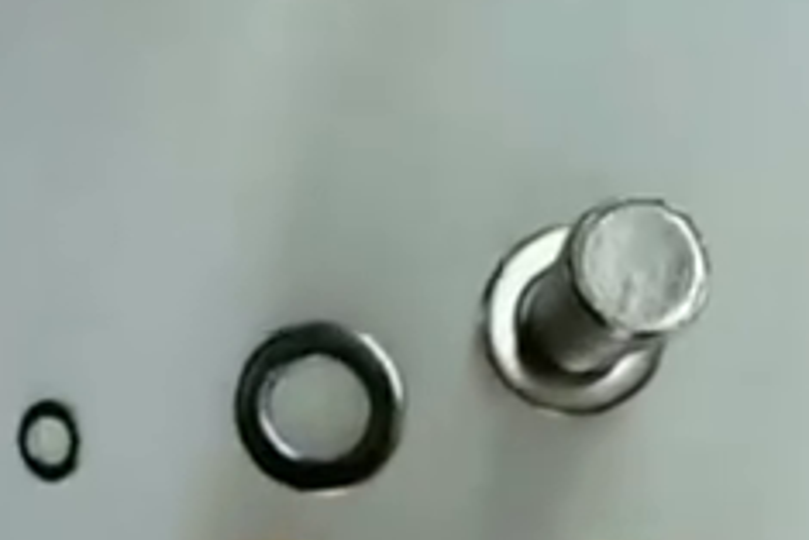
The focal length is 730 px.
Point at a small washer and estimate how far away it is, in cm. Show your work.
Position in the image: (359, 352)
Endpoints: (235, 407), (401, 407)
Apparent span = 401 - 235 = 166 px
Actual span: about 3.5 cm
Depth = focal length * actual span / apparent span = 730 * 3.5 / 166 = 15.4 cm
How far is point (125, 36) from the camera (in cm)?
17.3
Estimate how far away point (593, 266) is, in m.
0.084
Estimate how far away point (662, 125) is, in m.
0.157
